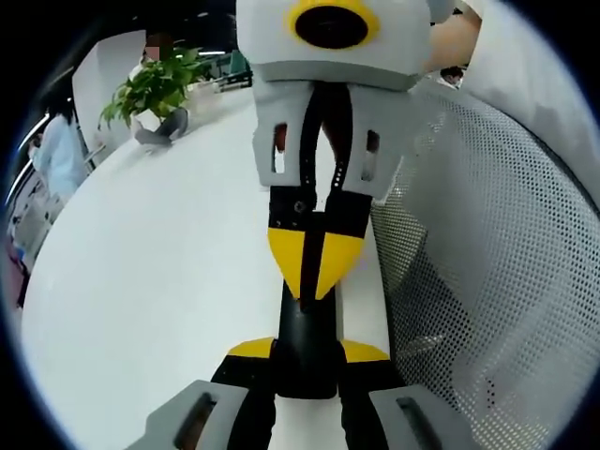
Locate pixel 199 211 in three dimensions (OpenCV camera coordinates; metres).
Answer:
(-0.136, -0.037, 0.214)

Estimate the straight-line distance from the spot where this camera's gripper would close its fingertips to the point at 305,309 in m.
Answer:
0.011

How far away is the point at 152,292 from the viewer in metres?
0.146

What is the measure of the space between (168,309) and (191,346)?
0.044 meters

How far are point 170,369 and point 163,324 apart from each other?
4.2cm

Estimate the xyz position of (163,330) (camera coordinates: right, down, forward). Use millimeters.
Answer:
(-128, 77, 125)

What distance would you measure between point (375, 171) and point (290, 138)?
0.047 meters

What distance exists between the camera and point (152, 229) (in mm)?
198

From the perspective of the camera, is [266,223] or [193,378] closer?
[193,378]

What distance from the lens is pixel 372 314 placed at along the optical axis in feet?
0.463

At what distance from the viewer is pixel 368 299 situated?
0.489ft

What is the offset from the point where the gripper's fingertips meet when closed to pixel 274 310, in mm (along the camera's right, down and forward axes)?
(-25, 3, 20)

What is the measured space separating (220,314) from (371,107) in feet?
0.567

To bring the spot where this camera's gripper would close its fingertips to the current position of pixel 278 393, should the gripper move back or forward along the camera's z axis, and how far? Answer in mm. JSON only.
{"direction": "back", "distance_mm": 25}

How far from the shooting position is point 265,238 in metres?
0.187

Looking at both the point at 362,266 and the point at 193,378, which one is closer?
the point at 193,378

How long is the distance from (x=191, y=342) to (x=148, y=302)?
6.9 centimetres

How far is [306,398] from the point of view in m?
0.099

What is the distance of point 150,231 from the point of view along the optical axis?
0.196 metres

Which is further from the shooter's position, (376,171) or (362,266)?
(362,266)

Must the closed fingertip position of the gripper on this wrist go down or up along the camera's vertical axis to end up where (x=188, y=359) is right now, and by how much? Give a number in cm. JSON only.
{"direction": "down", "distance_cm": 4.2}

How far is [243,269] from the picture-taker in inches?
6.54

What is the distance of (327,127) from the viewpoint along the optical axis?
4.15 inches

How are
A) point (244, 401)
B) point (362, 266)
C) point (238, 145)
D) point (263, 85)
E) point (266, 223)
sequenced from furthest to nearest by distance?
point (238, 145)
point (266, 223)
point (362, 266)
point (263, 85)
point (244, 401)

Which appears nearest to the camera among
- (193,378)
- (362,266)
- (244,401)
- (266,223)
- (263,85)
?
(244,401)

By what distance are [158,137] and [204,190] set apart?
0.310 meters

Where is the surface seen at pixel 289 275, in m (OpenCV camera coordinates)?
(-0.013, 0.021, 0.120)
